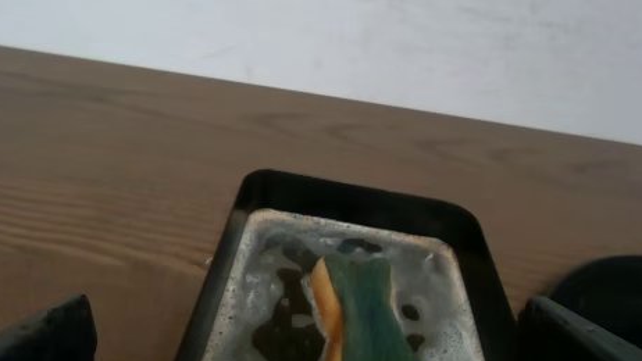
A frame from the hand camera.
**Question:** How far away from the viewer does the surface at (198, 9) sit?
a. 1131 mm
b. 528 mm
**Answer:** b

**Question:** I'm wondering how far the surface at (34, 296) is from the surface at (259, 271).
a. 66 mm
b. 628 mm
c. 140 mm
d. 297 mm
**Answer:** c

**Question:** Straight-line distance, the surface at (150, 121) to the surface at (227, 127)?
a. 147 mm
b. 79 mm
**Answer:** b

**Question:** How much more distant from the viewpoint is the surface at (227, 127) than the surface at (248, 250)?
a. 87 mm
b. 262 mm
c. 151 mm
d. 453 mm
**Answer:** c

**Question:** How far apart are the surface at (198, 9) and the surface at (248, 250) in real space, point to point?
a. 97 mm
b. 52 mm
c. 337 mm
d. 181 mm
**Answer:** c

